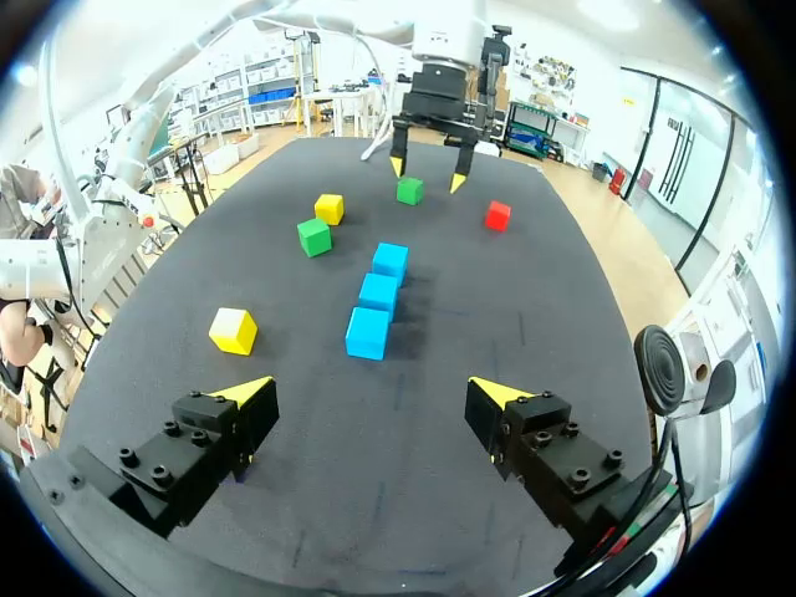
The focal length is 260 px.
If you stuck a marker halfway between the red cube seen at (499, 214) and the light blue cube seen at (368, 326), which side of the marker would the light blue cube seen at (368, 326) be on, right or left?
Left.
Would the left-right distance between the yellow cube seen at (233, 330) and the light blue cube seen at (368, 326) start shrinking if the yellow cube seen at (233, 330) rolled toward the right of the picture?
Yes.
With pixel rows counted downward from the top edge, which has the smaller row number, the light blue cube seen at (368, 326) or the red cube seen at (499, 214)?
The red cube.
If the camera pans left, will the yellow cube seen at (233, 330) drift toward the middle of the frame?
Yes.
